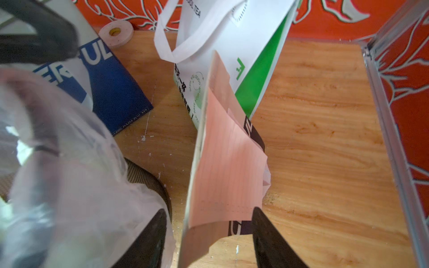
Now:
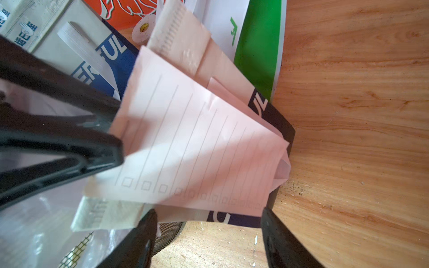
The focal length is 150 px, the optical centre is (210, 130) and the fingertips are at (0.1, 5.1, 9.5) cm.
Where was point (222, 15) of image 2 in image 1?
[229, 53]
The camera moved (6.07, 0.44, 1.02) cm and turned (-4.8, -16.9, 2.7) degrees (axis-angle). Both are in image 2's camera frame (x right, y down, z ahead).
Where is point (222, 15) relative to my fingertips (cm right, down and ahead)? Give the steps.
Match in image 1: (229, 53)
Lens distortion: small
Without the rotation = (229, 53) rotated by (4.8, 16.9, -2.7) degrees = (275, 27)
Parallax in x = 275 - 222 = 53 px
Pixels from centre = 275 - 210 = 65 px
Depth = (focal length · move right - pixels from centre · move ahead) / parallax = (150 · 6.07 - 65 · 1.02) / 53 = (910.5 - 66.3) / 53 = 844.2 / 53 = 15.9 cm
Right of the camera ≈ 1.4 cm
Down from the camera ≈ -11.4 cm
Offset = (right, down, depth) - fingertips = (1.4, -11.4, 15.9) - (0.1, 5.1, 9.5) = (1.3, -16.5, 6.4) cm
Is that point where the fingertips would close? no
